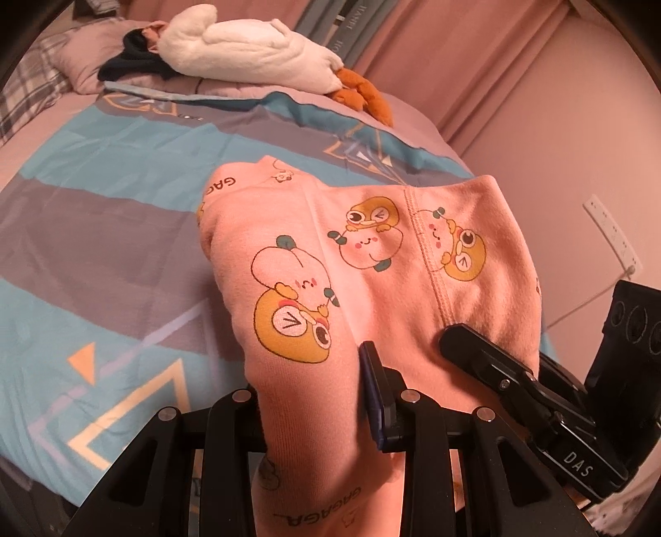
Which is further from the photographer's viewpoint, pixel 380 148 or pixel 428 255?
pixel 380 148

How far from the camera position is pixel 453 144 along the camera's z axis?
1240mm

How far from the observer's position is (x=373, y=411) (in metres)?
0.075

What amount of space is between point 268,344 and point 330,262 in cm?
6.4

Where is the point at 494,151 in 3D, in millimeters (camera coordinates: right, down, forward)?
(925, -734, 1058)

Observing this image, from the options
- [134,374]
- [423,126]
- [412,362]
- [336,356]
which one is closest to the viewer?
[336,356]

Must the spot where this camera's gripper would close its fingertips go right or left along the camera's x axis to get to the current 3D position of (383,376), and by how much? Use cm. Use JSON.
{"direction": "right", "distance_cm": 2.0}

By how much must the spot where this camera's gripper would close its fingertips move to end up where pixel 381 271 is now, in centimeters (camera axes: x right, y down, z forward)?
(2.9, -4.1, 0.6)

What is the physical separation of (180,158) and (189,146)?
0.127 ft

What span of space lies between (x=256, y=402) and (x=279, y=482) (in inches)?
1.18

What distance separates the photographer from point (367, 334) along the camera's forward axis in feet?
0.398

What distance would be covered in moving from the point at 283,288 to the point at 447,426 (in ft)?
0.243

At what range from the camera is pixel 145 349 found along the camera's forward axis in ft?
0.530

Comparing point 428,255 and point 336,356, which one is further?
point 428,255

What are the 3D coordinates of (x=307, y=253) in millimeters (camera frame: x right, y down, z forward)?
(-9, -12, 107)

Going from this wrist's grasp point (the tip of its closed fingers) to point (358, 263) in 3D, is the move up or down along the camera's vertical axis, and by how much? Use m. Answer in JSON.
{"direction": "up", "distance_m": 0.045}

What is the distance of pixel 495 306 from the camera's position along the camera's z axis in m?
0.114

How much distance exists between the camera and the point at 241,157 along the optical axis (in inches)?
14.00

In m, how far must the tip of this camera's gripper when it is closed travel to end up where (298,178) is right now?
0.098

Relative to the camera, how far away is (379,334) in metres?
0.123

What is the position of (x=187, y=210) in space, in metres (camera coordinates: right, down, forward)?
(-0.166, -0.085, 0.258)

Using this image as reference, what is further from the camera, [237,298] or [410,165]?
[410,165]

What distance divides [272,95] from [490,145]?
127.7cm

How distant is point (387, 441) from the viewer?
0.064m

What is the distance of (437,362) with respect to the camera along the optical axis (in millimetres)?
118

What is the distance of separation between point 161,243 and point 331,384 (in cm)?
23.6

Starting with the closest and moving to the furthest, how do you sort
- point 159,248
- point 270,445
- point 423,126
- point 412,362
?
point 270,445, point 412,362, point 159,248, point 423,126
